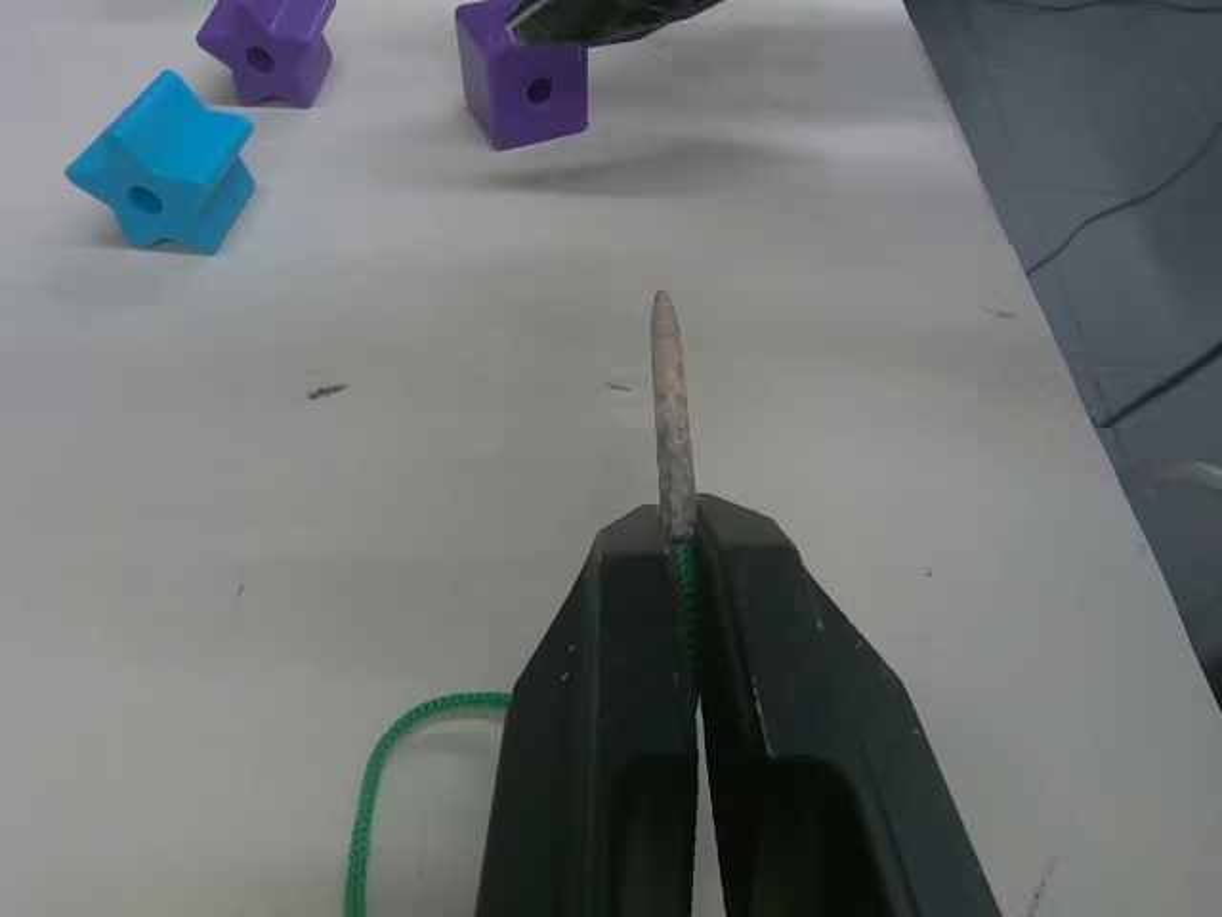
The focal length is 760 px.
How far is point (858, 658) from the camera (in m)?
0.067
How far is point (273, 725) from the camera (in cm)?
12.3
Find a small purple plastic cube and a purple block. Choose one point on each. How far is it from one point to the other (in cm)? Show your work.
Small purple plastic cube: pixel (527, 90), depth: about 21.2 cm
Purple block: pixel (273, 46), depth: about 22.2 cm
Offset in the image plane: about 7.9 cm
Depth offset = 22.2 - 21.2 = 1.0 cm
Straight-line distance = sqrt(offset in the image plane^2 + depth offset^2) = sqrt(7.9^2 + 1.0^2) = 8.0 cm
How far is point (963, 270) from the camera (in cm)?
19.6
